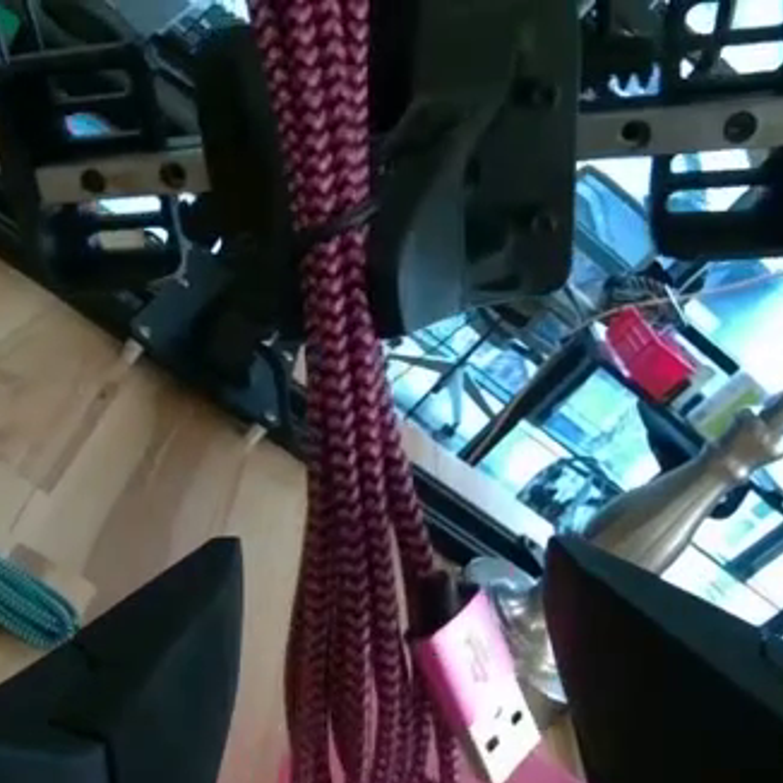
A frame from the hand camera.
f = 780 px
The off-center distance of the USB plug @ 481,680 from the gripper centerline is 0.5 inches right.
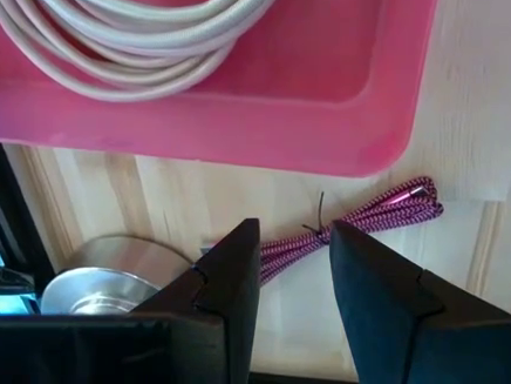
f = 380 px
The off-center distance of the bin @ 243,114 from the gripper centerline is 0.9 inches left.
